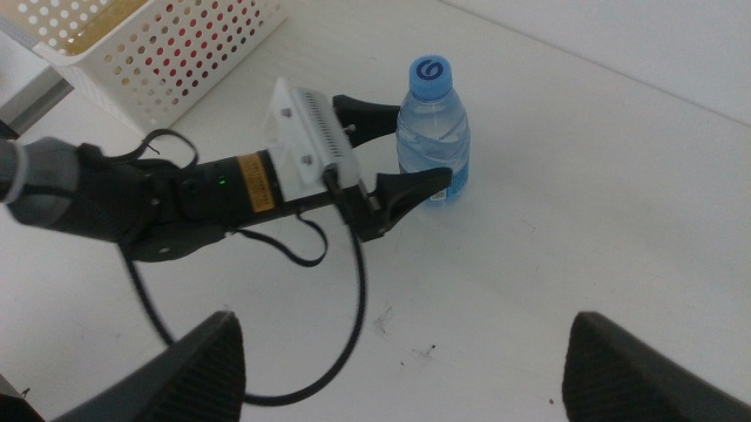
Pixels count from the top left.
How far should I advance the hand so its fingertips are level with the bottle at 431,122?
Around 31.8 cm
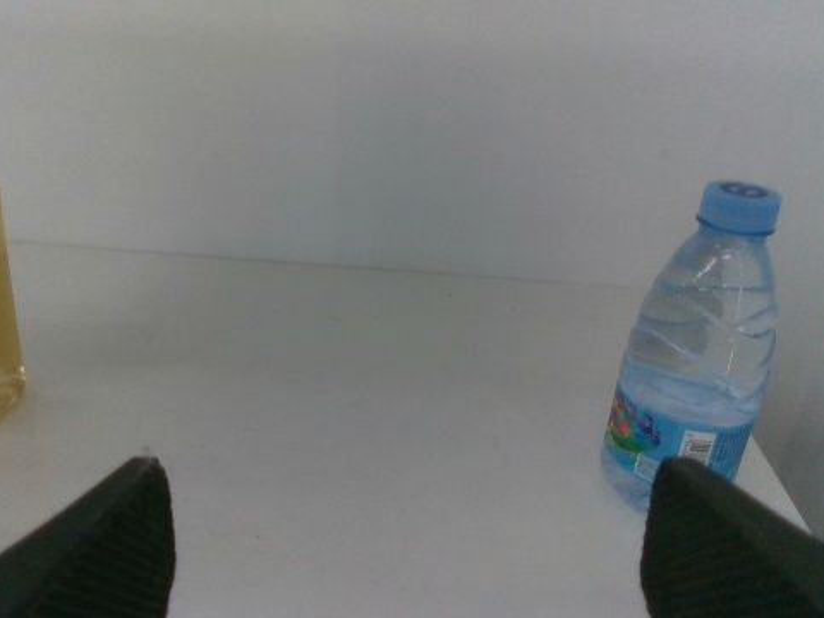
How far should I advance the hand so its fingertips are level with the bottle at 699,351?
Around 22.8 cm
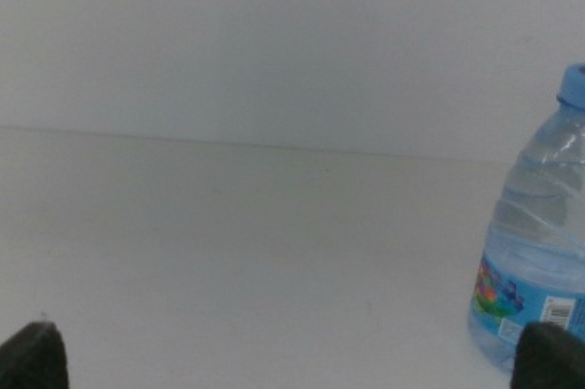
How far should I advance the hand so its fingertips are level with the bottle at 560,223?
Around 22.8 cm
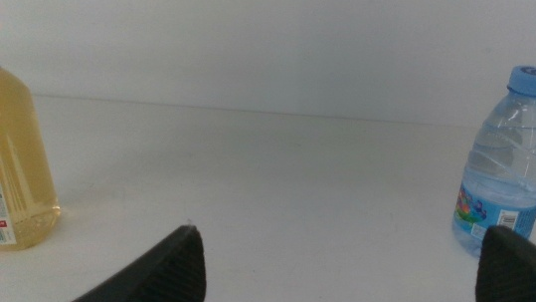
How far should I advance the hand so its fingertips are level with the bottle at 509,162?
Around 22.8 cm
